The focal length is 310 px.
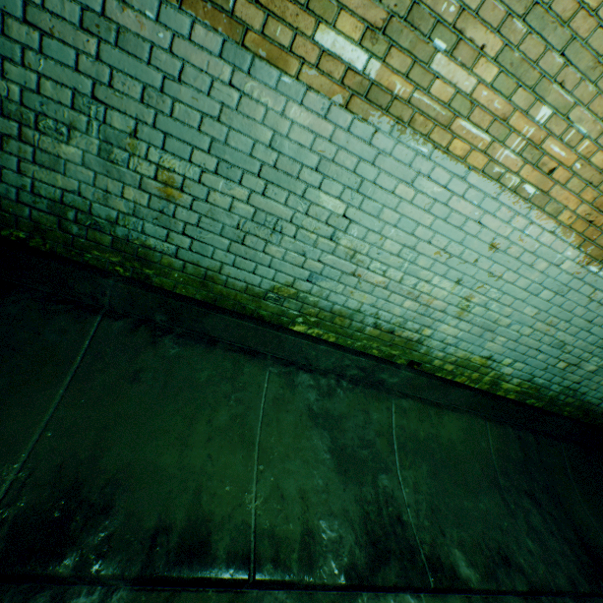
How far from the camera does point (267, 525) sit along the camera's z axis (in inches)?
74.4

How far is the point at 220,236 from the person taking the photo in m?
2.14

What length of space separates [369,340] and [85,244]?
2.30 m

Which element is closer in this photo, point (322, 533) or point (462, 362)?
point (322, 533)

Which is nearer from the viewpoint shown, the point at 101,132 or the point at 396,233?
the point at 101,132

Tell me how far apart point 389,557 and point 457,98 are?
113 inches

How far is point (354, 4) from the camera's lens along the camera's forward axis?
1.54 metres

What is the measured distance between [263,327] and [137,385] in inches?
37.5

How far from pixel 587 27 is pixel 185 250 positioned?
8.52 ft

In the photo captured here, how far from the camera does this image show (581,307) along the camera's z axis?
2.91 m

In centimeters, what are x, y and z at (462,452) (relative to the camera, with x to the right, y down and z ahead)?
(155, 145, 307)

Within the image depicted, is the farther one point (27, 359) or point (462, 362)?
point (462, 362)

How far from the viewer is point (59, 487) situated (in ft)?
5.17

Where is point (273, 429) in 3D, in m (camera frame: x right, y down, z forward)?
(-0.20, 0.94, 2.33)

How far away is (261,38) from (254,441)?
7.89ft

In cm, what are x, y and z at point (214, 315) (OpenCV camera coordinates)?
(-65, 10, 236)

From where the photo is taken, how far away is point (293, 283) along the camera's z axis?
2.41m

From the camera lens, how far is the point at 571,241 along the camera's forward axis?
2487 millimetres

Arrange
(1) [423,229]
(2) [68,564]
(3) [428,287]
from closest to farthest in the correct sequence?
(2) [68,564]
(1) [423,229]
(3) [428,287]

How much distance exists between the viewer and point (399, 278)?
250 cm

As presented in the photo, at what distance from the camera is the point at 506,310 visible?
2.82 m

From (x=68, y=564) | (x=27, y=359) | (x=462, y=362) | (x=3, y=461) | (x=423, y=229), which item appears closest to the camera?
(x=68, y=564)

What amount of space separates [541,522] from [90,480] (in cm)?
377
